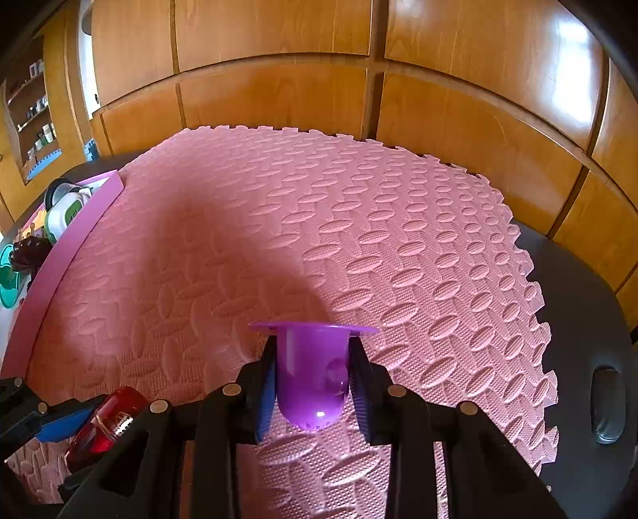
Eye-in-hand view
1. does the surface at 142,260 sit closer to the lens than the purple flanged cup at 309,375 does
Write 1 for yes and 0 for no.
0
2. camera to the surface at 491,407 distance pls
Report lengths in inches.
4.0 in
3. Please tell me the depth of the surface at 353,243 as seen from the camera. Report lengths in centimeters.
18.1 cm
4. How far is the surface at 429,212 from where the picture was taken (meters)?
0.215 m
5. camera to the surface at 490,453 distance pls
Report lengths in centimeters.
4.4 cm
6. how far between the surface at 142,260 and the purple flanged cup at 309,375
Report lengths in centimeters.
16.4 cm
